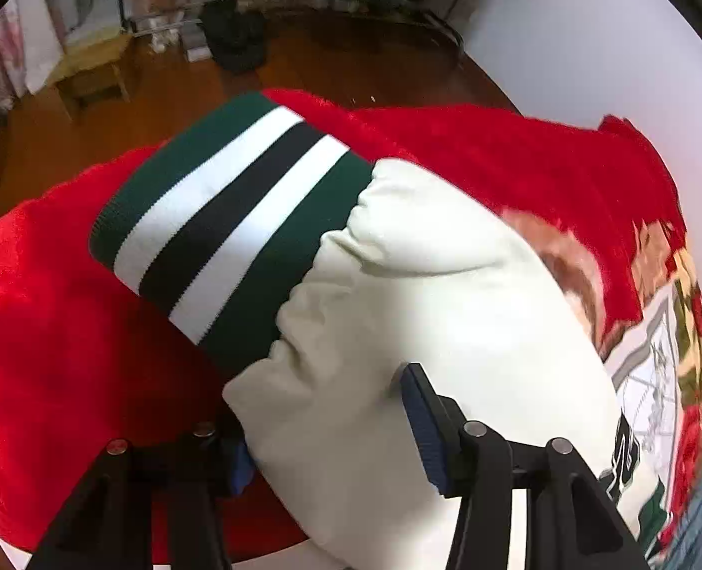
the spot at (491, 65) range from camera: 37.0 inches
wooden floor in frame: yes
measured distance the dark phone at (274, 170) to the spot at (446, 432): no dark phone in view
